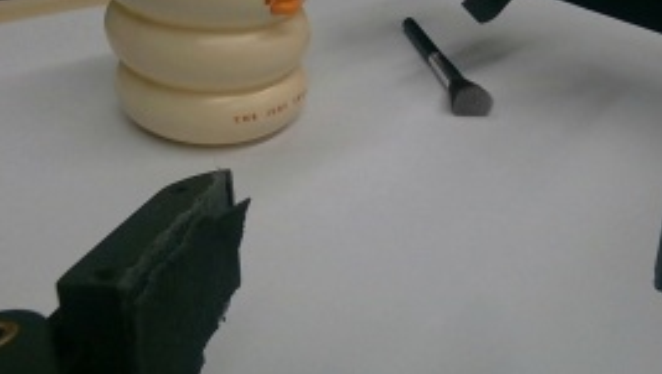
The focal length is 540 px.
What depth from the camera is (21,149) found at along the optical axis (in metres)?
0.282

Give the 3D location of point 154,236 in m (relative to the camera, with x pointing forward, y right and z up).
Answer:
(0.075, -0.023, -0.006)

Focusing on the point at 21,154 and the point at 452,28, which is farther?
the point at 452,28

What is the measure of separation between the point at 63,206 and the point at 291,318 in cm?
11.7

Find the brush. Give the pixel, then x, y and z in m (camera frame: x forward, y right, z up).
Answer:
[442,70], at (0.381, 0.081, 0.085)

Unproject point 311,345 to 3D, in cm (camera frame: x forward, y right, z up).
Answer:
(20.5, -0.7, -5.9)

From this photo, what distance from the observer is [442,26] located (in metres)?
0.471

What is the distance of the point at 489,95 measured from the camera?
0.347 meters

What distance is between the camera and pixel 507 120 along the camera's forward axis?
351mm

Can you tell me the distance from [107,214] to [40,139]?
0.232 ft

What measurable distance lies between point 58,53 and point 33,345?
34.8cm

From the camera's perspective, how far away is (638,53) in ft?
1.544

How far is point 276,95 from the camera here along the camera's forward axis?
11.44 inches

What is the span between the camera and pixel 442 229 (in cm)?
26.1

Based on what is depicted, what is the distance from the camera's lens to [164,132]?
0.287m

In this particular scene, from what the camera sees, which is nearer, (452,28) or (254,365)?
(254,365)

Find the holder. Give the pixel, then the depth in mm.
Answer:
(207, 23), 249 mm

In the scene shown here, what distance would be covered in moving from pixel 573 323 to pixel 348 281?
9.8 centimetres

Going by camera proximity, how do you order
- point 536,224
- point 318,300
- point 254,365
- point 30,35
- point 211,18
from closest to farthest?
point 254,365, point 318,300, point 211,18, point 536,224, point 30,35
